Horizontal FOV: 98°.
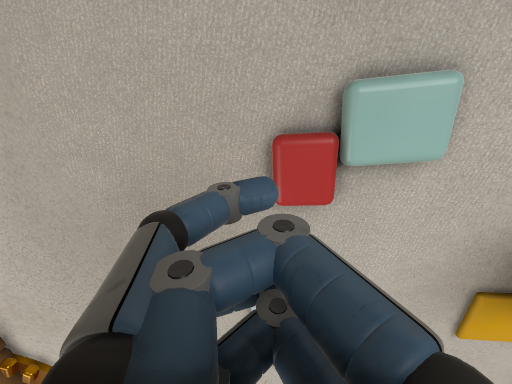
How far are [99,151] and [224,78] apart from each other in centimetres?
18.8

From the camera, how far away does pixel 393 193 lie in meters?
0.282

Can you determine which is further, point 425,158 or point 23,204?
point 23,204

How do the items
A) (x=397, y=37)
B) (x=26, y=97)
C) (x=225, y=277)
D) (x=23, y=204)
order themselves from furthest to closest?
(x=23, y=204)
(x=26, y=97)
(x=397, y=37)
(x=225, y=277)

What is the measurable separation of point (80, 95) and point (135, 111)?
0.215ft

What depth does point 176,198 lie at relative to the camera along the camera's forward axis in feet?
1.015

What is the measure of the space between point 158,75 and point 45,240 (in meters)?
0.330

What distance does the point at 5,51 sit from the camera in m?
0.248

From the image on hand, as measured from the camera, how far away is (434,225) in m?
0.296

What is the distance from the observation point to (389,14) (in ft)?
0.689

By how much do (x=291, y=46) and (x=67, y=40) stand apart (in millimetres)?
238

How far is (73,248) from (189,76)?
33.3cm

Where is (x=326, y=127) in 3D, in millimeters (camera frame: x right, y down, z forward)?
(81, -74, 256)

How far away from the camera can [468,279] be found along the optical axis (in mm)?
328

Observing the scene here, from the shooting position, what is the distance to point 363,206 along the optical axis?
29.3cm

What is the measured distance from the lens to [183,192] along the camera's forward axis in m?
0.305

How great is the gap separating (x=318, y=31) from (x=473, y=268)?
37.9 centimetres

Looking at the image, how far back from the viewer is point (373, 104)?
0.219 m

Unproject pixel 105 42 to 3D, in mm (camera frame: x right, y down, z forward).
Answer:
(-160, -159, 237)

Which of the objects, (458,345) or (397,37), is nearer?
(397,37)

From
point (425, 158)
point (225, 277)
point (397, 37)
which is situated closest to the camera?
point (225, 277)

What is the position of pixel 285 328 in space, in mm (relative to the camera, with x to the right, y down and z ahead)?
(11, 49, 80)
